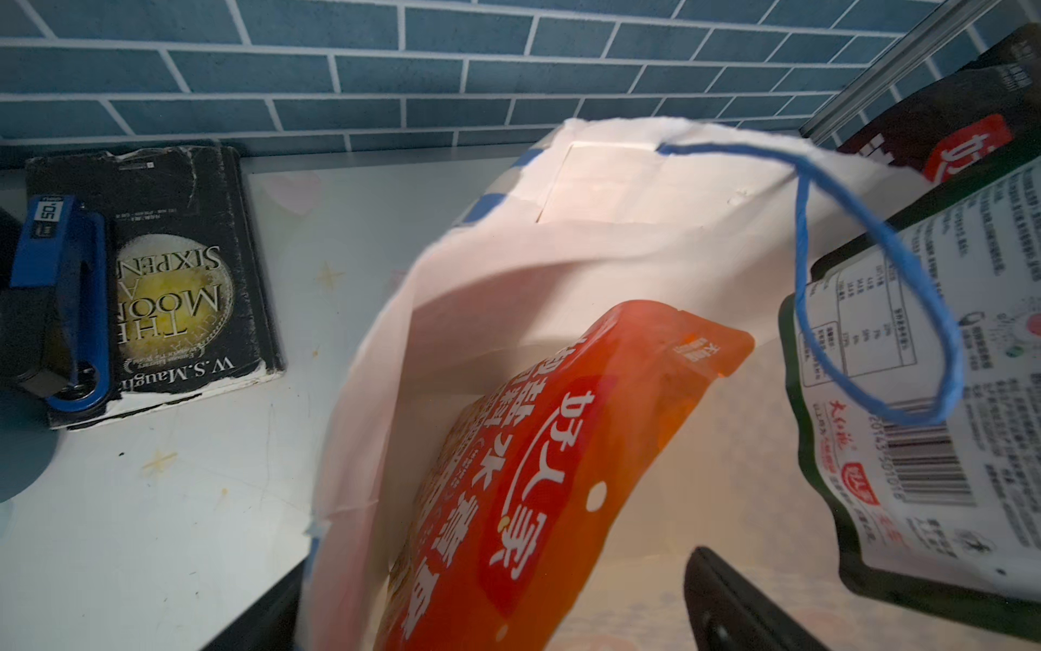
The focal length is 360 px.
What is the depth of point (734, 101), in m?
0.51
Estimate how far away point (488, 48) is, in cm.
34.4
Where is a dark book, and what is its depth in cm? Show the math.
Position in the image: (193, 331)
Edge pixels: (142, 149), (168, 404)
Apparent size = sqrt((168 - 142)**2 + (404 - 149)**2) = 256 px
True size ~ 21.8 cm
Distance = focal length * true size / apparent size = 360 * 21.8 / 256 = 30.7 cm
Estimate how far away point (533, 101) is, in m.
0.41
